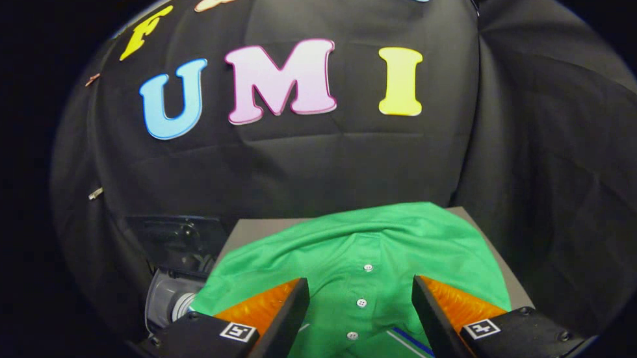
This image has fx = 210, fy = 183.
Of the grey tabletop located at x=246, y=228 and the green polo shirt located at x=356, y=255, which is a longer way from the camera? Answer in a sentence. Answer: From the camera's viewpoint, the farther of the grey tabletop located at x=246, y=228 and the green polo shirt located at x=356, y=255 is the grey tabletop.
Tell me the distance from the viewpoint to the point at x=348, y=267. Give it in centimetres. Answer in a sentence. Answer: Seen from the camera, the point at x=348, y=267 lies at a depth of 21.0 centimetres.
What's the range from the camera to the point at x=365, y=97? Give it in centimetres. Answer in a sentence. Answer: From where the picture was taken, the point at x=365, y=97 is about 63.5 centimetres away.
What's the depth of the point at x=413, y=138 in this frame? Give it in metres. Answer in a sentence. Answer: From the viewpoint of this photo, the point at x=413, y=138 is 0.699 metres away.
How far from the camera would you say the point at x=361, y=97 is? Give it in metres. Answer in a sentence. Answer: The point at x=361, y=97 lies at roughly 0.636 metres from the camera.
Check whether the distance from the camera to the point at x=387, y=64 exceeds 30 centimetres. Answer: Yes
